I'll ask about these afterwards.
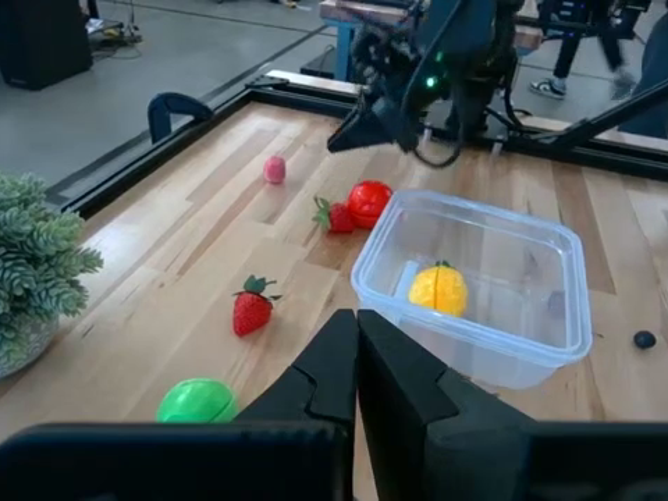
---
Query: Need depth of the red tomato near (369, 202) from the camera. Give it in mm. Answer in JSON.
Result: {"estimate_mm": 484}
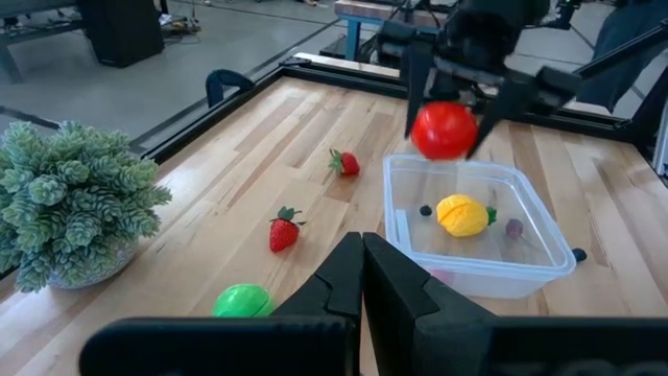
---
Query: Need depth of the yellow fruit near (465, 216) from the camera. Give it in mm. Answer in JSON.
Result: {"estimate_mm": 381}
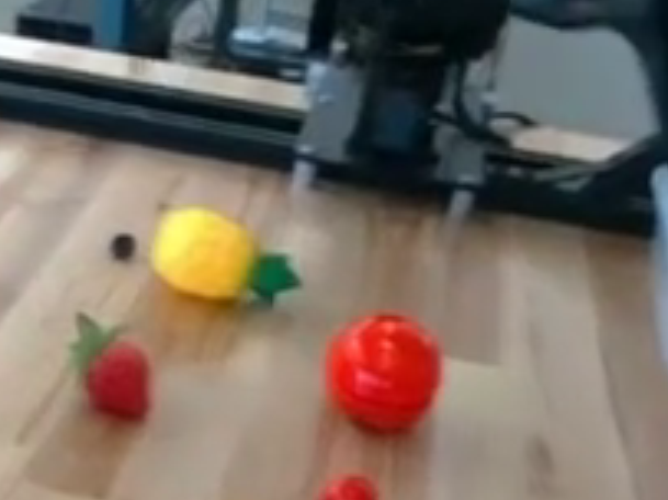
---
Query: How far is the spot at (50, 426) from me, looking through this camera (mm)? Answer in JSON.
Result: {"estimate_mm": 465}
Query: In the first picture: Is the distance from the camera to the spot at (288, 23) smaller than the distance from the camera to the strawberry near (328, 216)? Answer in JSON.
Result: {"estimate": false}
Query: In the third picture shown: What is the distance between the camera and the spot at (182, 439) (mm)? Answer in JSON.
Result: {"estimate_mm": 473}
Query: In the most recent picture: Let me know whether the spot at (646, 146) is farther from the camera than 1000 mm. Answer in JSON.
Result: {"estimate": false}
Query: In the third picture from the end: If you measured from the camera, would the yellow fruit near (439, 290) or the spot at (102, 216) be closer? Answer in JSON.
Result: {"estimate": "yellow fruit near (439, 290)"}
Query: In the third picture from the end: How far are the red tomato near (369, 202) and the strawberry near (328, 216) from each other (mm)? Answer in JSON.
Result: {"estimate_mm": 47}
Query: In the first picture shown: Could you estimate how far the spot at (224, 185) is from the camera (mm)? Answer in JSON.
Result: {"estimate_mm": 551}
